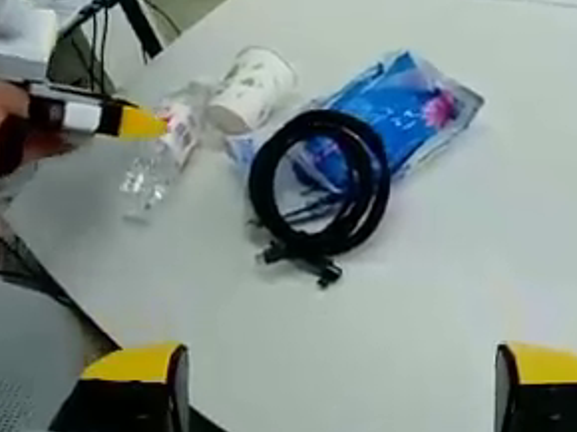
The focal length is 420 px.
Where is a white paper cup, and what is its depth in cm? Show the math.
Position in the image: (259, 78)
Opposite edges: (226, 131), (278, 53)
Apparent size = √((278 - 226)² + (131 - 53)²) = 94 px
Real size ≈ 9.4 cm
Depth = focal length · real size / apparent size = 420 · 9.4 / 94 = 42.0 cm
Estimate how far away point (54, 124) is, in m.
0.307
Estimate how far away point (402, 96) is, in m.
0.359
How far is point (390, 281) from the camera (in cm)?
27.2
